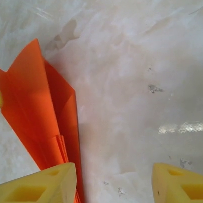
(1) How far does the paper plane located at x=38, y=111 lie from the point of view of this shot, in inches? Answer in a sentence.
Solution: From where the picture was taken, the paper plane located at x=38, y=111 is about 7.4 inches away.
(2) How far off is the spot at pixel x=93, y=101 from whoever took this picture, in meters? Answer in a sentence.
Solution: From the lens, the spot at pixel x=93, y=101 is about 0.179 meters away.
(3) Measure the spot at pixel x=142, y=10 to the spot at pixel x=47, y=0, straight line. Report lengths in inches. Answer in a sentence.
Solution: distance from the spot at pixel x=142, y=10 to the spot at pixel x=47, y=0 is roughly 6.1 inches
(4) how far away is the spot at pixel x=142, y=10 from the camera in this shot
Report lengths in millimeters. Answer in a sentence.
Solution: The distance from the camera to the spot at pixel x=142, y=10 is 154 millimeters.
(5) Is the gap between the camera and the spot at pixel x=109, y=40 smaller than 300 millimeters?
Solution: Yes
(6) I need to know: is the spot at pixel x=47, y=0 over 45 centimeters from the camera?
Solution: No
